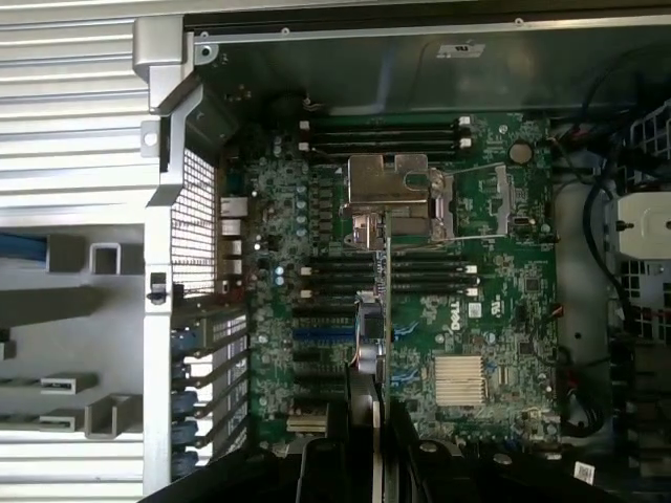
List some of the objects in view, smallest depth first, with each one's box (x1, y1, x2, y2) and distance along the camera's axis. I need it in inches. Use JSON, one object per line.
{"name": "black cable", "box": [570, 43, 669, 132], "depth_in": 13.5}
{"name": "black cable", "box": [582, 141, 634, 329], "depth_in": 14.2}
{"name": "green motherboard", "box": [230, 113, 559, 445], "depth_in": 14.9}
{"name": "black memory slot", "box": [392, 283, 463, 296], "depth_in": 15.1}
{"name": "black memory slot", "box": [392, 259, 471, 271], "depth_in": 15.1}
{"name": "black memory slot", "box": [303, 275, 374, 285], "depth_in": 15.2}
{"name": "black memory slot", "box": [308, 253, 373, 265], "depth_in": 15.2}
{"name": "blue expansion slot", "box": [293, 323, 418, 344], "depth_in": 15.2}
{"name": "black memory slot", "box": [311, 141, 458, 158], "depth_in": 15.3}

